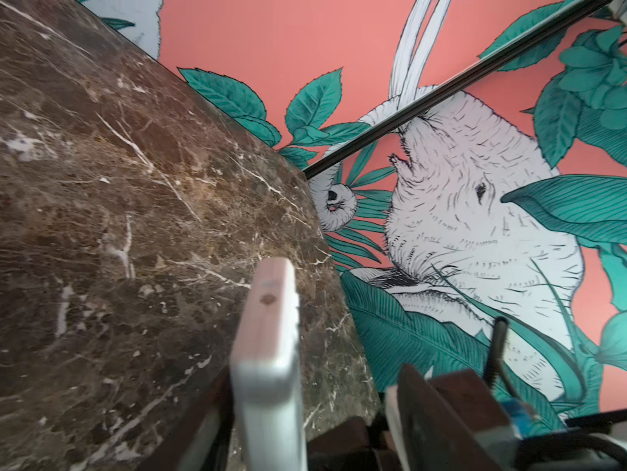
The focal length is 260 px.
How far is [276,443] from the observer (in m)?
0.07

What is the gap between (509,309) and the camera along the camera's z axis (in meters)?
0.70

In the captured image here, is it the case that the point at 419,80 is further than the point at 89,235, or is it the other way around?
the point at 419,80

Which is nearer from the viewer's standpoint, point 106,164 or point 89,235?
point 89,235

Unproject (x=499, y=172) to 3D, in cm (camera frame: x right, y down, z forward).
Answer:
(53.2, -16.9, 74.1)

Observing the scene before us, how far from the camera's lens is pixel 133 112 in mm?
359

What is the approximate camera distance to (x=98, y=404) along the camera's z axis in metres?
0.22

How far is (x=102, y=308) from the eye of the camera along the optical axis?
24.5 cm

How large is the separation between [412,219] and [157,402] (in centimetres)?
76.6

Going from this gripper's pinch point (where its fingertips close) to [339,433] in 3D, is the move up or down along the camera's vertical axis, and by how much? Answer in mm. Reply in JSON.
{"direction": "down", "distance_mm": 82}

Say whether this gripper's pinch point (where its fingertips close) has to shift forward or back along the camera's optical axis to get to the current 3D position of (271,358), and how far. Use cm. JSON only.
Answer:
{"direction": "back", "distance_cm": 3.0}

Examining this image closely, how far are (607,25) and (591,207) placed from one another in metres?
0.46

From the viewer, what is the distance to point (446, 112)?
2.717 feet

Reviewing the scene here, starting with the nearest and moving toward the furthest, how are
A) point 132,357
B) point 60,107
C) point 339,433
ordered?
point 339,433
point 132,357
point 60,107

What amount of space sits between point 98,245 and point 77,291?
4.6cm

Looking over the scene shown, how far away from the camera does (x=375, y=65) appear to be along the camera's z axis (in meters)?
0.67

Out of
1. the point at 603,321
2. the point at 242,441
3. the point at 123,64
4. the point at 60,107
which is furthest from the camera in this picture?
the point at 603,321

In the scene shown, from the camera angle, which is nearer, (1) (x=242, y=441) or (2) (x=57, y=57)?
(1) (x=242, y=441)

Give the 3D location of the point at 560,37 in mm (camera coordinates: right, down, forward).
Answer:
(693, -517, 713)

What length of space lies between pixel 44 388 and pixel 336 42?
2.250 ft

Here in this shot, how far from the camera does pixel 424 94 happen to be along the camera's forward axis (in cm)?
83.1

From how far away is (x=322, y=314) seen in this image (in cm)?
63.4

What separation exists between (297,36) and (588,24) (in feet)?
2.63

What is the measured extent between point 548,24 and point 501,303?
73.4 centimetres

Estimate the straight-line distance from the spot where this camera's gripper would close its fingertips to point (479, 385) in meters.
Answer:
0.08

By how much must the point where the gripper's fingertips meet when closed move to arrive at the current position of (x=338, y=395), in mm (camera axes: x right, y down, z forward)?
(52, 260, 458)

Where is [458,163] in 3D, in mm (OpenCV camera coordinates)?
(442, -208, 794)
